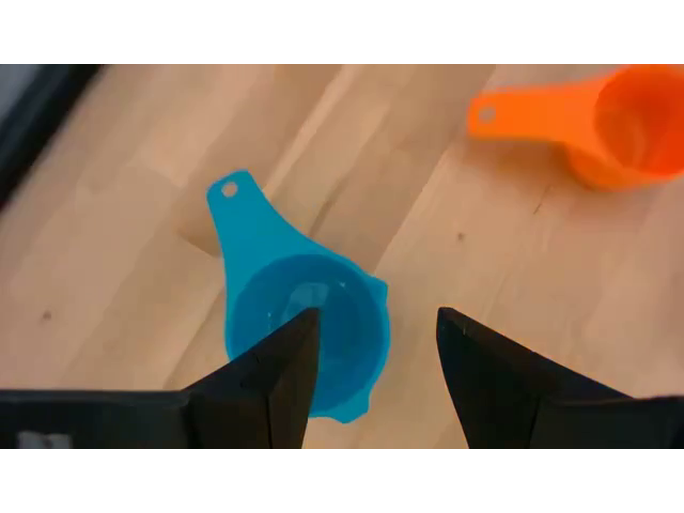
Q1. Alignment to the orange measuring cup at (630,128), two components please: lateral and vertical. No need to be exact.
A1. Right 7 inches, up 2 inches.

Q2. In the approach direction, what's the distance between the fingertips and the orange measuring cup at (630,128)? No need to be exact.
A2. About 6 inches.

